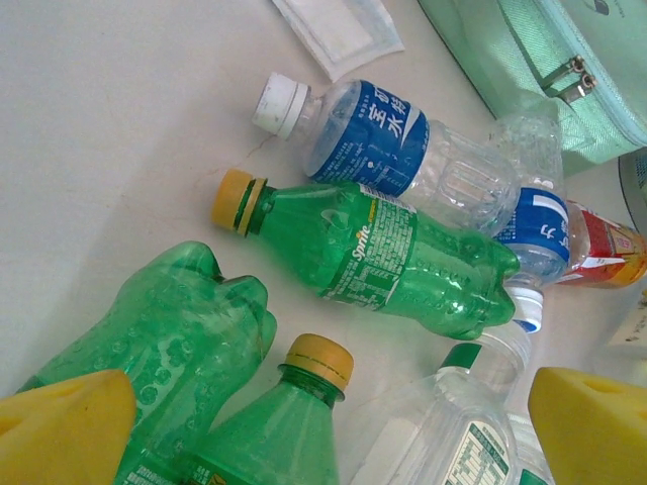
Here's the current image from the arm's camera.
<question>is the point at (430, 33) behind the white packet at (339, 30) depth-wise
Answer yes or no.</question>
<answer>Yes.</answer>
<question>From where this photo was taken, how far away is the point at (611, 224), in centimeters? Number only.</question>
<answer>30.2</answer>
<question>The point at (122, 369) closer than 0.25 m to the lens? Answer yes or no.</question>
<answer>Yes.</answer>
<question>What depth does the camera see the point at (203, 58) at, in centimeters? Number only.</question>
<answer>23.6</answer>
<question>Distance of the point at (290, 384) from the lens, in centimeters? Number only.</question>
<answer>16.7</answer>
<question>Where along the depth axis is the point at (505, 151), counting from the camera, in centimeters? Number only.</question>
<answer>28.5</answer>
